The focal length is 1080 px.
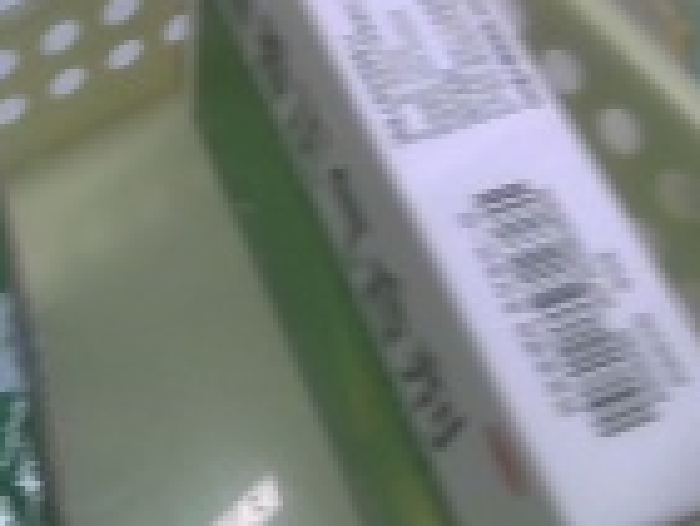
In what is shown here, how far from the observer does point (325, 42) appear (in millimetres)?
160

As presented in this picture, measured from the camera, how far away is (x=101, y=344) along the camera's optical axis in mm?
230

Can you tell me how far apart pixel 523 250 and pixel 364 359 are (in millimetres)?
46

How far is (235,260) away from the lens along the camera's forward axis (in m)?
0.24

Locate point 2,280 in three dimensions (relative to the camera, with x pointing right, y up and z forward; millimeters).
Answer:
(-50, -3, 151)

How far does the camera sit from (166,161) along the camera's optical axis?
25.1 centimetres

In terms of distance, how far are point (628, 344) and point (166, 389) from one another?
0.11 m

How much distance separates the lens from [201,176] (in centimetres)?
25.1

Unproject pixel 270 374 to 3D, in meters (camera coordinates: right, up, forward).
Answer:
(-0.018, -0.024, 0.234)

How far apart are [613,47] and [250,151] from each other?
0.07 meters

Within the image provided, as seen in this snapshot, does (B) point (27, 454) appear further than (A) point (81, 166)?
No

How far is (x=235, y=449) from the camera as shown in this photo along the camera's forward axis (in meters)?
0.23

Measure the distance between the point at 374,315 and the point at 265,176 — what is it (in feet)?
0.16

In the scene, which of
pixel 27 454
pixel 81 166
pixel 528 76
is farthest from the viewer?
pixel 81 166

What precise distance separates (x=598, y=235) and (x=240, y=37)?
0.264 ft

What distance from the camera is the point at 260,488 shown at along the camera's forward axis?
0.732ft

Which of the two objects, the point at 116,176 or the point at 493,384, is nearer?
the point at 493,384

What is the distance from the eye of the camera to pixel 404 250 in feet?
0.51

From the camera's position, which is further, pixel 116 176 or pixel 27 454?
pixel 116 176

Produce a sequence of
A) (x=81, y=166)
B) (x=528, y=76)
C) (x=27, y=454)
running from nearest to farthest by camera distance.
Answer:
(x=27, y=454)
(x=528, y=76)
(x=81, y=166)

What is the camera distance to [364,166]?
159mm

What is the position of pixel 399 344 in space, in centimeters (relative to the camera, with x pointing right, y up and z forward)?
(0.7, -1.2, 16.9)
